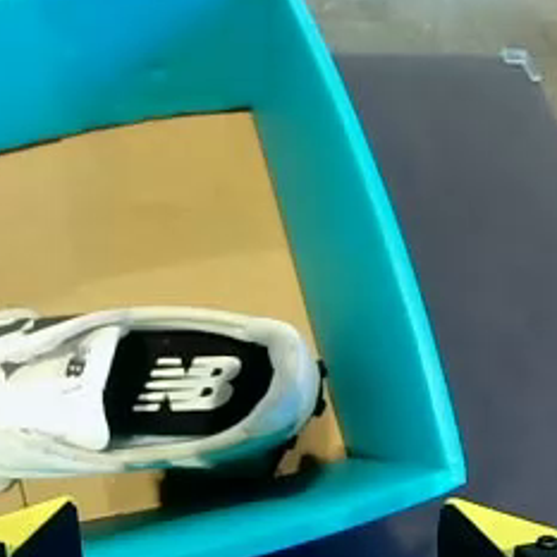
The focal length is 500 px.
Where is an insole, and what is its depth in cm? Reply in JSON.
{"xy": [168, 405], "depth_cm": 21.9}
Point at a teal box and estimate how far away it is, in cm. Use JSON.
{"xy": [206, 34], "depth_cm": 28.1}
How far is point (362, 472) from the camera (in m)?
0.244
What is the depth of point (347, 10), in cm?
143.0
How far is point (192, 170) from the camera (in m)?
0.346
